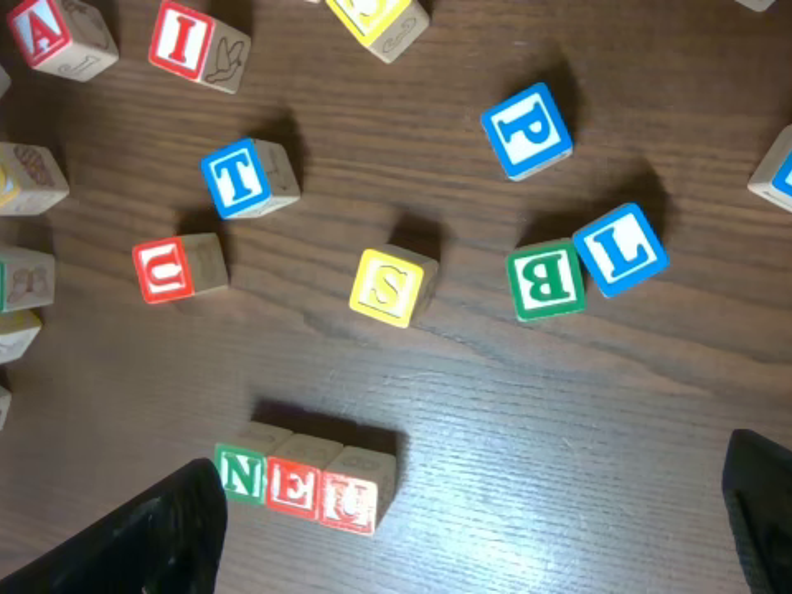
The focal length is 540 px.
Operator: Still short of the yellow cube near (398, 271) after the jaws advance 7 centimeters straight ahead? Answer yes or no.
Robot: Yes.
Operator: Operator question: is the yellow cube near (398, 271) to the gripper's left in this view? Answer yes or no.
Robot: Yes.
